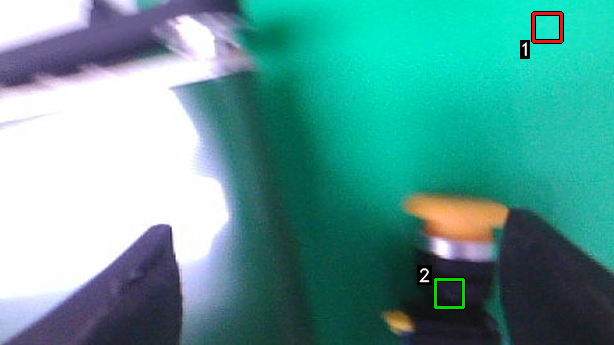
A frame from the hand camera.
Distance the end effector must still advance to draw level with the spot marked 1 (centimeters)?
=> 14.1 centimetres.
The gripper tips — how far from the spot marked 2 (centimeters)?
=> 10.6 centimetres.
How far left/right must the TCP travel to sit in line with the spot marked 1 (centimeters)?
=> 7.7 centimetres to the right.
